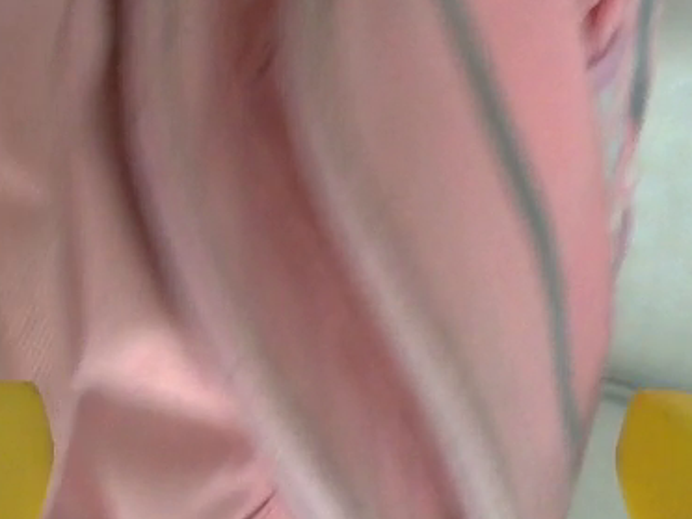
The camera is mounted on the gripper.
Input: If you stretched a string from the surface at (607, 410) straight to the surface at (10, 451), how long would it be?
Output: 95.5 cm
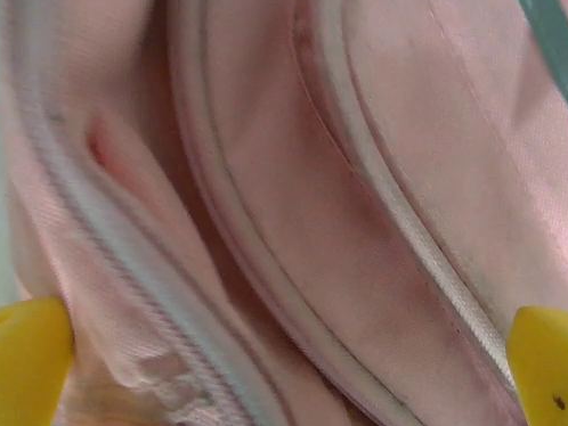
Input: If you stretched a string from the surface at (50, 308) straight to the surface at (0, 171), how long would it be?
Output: 4.9 cm
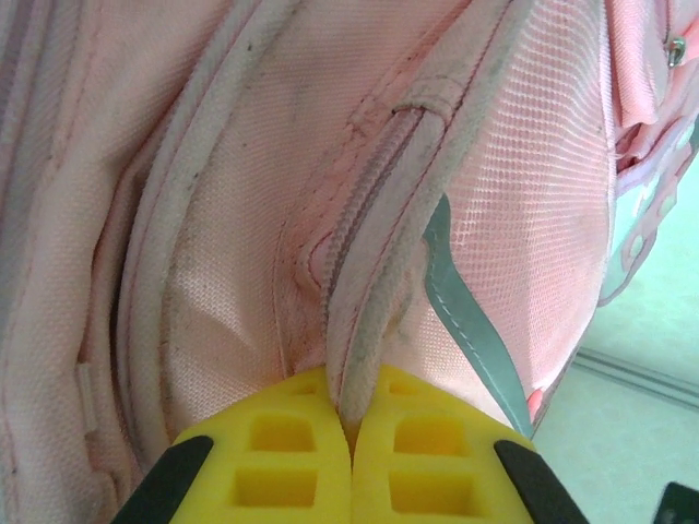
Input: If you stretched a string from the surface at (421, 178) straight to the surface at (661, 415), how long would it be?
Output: 88.4 cm
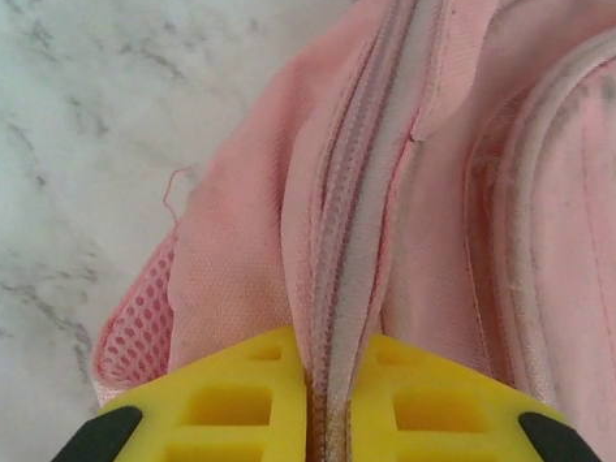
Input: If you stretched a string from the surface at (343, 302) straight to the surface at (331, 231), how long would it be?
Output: 1.1 cm
